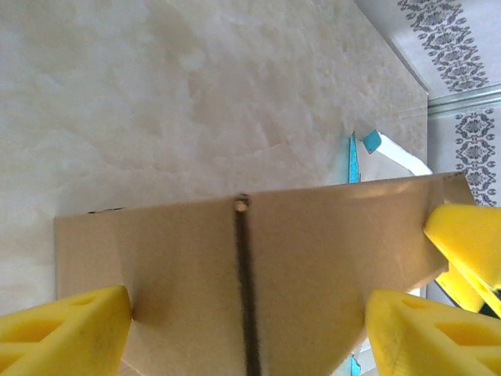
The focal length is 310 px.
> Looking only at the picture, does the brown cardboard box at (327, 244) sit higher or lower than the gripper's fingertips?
Higher.
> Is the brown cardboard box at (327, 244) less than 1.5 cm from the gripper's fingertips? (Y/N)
N.
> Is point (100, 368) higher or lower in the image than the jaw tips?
Lower.
